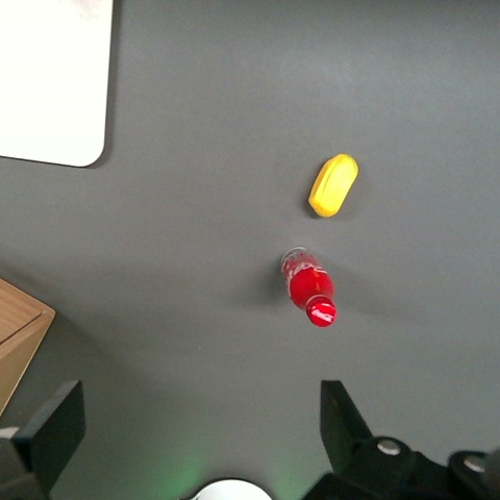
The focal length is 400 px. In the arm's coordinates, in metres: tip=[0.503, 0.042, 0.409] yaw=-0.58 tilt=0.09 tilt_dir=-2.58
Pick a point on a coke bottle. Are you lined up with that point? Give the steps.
Coke bottle: at (310, 291)
Where the gripper would land: (228, 225)
Gap right in the image ≈ 0.092 m
Gap up in the image ≈ -0.052 m
Image right, in the arm's axes = (cos(yaw), sin(yaw)) = (cos(-0.58), sin(-0.58)) = (0.836, -0.548)
Image up, in the arm's axes = (-sin(yaw), cos(yaw)) = (0.548, 0.836)
Move = gap right × image right + gap up × image up = 0.092 × (0.836, -0.548) + (-0.052) × (0.548, 0.836) = (0.048, -0.094) m
Target = tip + move = (0.503, 0.042) + (0.048, -0.094) = (0.551, -0.052) m
Distance to move = √(0.048² + (-0.094)²) = 0.106 m
Lined up (within 0.02 m)? 0.106 ≥ 0.02, so no
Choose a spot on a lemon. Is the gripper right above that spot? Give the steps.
Lemon: at (332, 184)
Where the gripper would land: (228, 225)
Gap right in the image ≈ 0.134 m
Gap up in the image ≈ 0.055 m
Image right, in the arm's axes = (cos(yaw), sin(yaw)) = (cos(-0.58), sin(-0.58)) = (0.836, -0.548)
Image up, in the arm's axes = (-sin(yaw), cos(yaw)) = (0.548, 0.836)
Move = gap right × image right + gap up × image up = 0.134 × (0.836, -0.548) + 0.055 × (0.548, 0.836) = (0.142, -0.027) m
Target = tip + move = (0.503, 0.042) + (0.142, -0.027) = (0.645, 0.015) m
Distance to move = √(0.142² + (-0.027)²) = 0.145 m
Lined up (within 0.02 m)? 0.145 ≥ 0.02, so no
